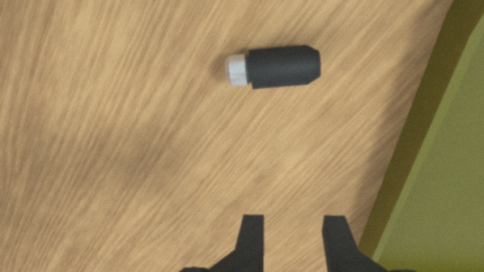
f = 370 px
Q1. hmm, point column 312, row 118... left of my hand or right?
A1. right

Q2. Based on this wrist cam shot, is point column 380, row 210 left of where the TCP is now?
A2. no

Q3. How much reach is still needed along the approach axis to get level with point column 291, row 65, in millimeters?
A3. 98

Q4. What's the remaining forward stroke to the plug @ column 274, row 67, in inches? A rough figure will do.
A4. 4

